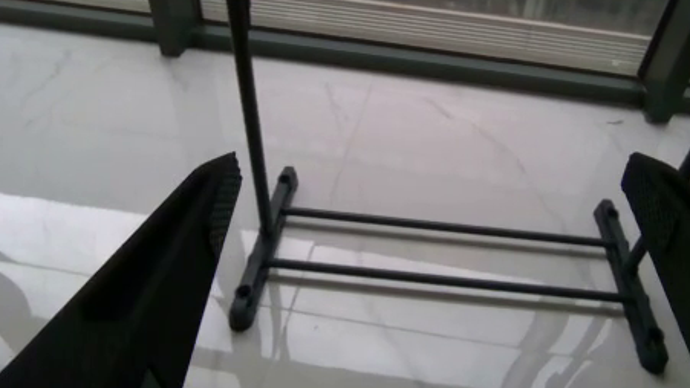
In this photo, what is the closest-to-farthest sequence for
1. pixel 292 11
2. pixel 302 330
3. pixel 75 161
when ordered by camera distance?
pixel 302 330 → pixel 75 161 → pixel 292 11

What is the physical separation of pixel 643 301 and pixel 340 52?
3.398 ft

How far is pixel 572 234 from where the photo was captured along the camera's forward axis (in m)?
1.026

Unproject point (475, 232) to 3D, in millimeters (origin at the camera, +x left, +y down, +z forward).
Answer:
(-265, 80, 1006)

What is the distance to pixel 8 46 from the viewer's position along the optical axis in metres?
1.540

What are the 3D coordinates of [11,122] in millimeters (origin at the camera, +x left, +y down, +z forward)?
(802, -173, 1259)

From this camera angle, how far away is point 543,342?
847 millimetres

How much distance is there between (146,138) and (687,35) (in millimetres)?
1428

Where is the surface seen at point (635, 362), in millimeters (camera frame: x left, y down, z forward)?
(-500, 292, 823)

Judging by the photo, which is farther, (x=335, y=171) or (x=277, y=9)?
(x=277, y=9)

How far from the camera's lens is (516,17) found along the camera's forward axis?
1419mm

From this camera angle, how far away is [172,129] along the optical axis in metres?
1.245

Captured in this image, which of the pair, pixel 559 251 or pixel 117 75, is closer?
pixel 559 251

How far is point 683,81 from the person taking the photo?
1292 millimetres

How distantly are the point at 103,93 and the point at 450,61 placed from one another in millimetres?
957

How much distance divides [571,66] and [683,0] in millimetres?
333

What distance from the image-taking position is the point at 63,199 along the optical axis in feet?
3.515

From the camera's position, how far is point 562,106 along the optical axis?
4.484ft

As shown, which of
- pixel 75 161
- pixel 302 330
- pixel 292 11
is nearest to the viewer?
pixel 302 330

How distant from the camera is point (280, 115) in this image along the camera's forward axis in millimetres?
1312

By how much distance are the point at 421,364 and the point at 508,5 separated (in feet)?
3.523

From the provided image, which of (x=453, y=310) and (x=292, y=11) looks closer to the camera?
(x=453, y=310)

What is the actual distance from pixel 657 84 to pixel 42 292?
157.4cm
